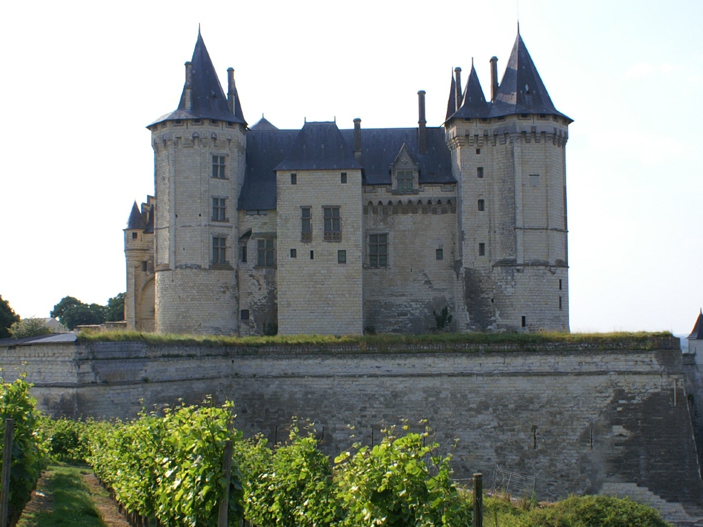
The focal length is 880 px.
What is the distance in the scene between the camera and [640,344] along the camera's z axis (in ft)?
98.3

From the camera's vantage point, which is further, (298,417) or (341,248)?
(341,248)

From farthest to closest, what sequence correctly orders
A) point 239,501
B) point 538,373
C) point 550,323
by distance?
point 550,323
point 538,373
point 239,501

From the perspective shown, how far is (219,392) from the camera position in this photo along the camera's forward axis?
31.4 m

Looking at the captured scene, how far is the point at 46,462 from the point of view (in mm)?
17286

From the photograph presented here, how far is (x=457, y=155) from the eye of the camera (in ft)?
124

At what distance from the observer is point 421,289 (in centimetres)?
3854

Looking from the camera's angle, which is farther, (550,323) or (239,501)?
(550,323)

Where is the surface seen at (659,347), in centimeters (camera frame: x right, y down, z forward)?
(1056, 287, 2986)

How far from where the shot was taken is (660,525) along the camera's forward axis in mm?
24502

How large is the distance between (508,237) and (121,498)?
23375 millimetres

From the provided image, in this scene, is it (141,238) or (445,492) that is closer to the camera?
(445,492)

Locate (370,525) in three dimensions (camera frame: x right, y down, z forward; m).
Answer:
(0.22, 3.03, 10.20)

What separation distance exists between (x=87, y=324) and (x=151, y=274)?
24.1 meters

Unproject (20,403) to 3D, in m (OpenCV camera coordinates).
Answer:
(-5.53, 2.35, 14.98)

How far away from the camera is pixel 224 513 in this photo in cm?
1135

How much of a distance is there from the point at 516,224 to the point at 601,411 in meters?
9.41

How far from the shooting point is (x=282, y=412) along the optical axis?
3092 centimetres

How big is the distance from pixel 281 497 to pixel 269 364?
1899 cm

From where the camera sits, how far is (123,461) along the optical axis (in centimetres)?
1636

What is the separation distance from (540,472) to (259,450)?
1602cm

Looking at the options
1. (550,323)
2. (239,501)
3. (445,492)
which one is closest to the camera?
(445,492)

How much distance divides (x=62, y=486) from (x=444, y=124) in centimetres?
2528
